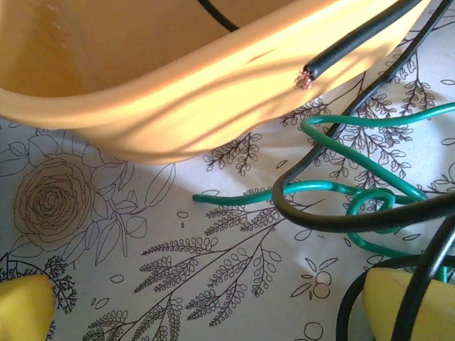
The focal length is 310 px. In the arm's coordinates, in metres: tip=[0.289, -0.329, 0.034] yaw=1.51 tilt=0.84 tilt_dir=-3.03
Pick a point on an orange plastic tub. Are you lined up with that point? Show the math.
Orange plastic tub: pixel (124, 65)
Where the gripper would land if it went straight down: (216, 289)
Offset right in the picture ~ -0.039 m
Offset up in the picture ~ 0.098 m
Picture right, in the arm's axes = (cos(yaw), sin(yaw)) = (cos(1.51), sin(1.51)) = (0.061, 0.998)
Picture up, in the arm's axes = (-sin(yaw), cos(yaw)) = (-0.998, 0.061)
Move = offset right * picture right + offset up * picture up = -0.039 * (0.061, 0.998) + 0.098 * (-0.998, 0.061) = (-0.100, -0.033) m
New position = tip + move = (0.289, -0.329) + (-0.100, -0.033) = (0.189, -0.362) m
Length of the move = sqrt((-0.100)**2 + (-0.033)**2) = 0.105 m
Lined up (within 0.02 m)? 0.105 >= 0.02, so no
